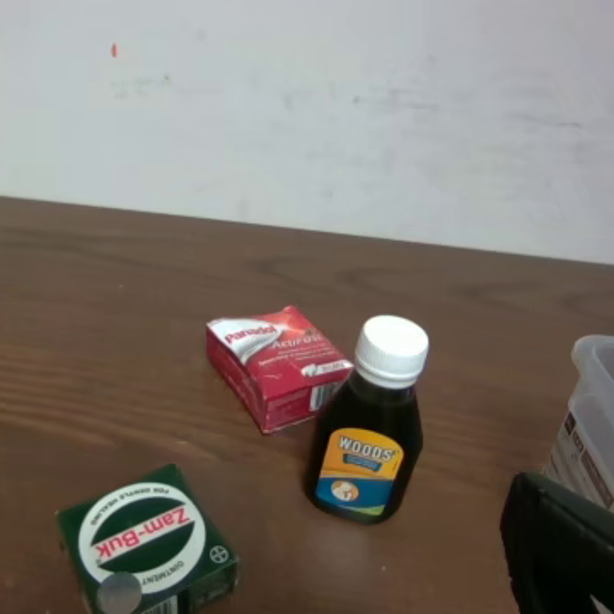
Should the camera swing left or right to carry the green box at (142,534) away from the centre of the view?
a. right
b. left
a.
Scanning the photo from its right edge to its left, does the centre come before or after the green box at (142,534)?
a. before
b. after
a.
